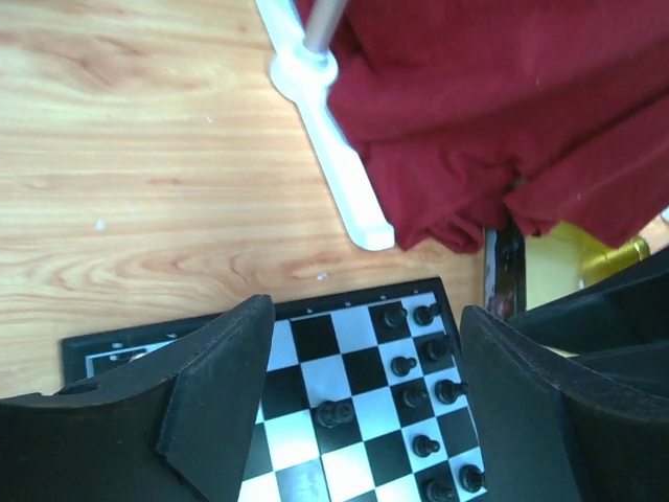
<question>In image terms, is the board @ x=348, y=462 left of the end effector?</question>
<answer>Yes.</answer>
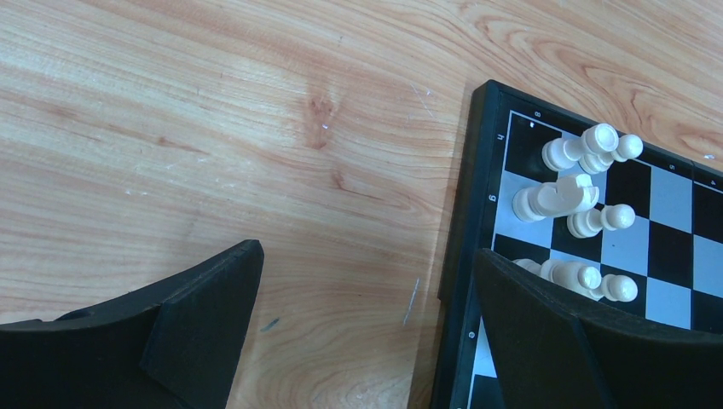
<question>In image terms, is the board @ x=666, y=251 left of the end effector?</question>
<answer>No.</answer>
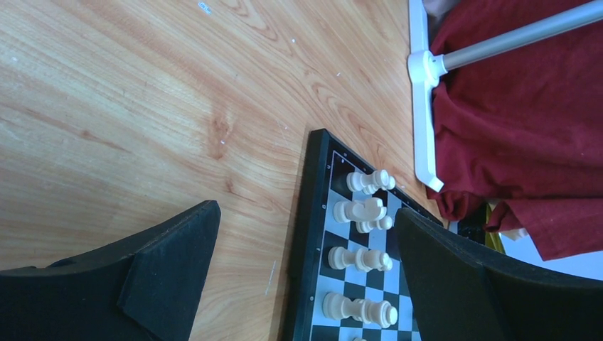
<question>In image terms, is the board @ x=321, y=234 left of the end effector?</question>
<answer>No.</answer>
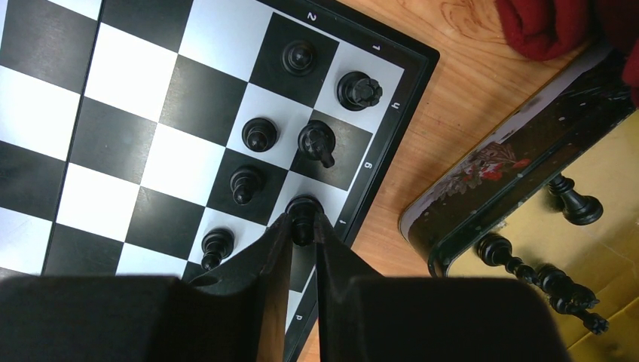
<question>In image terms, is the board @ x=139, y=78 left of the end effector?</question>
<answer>Yes.</answer>
